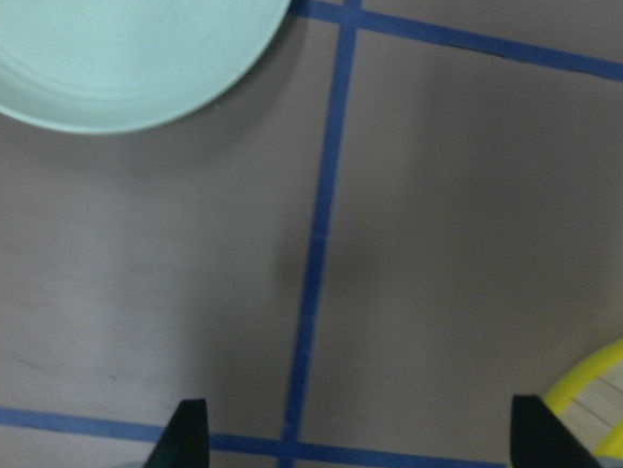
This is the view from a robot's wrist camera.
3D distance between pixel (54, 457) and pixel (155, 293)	11 centimetres.
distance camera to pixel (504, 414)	29 centimetres.
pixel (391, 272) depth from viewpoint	28 centimetres.
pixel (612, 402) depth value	25 centimetres.
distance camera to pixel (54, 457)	28 centimetres.
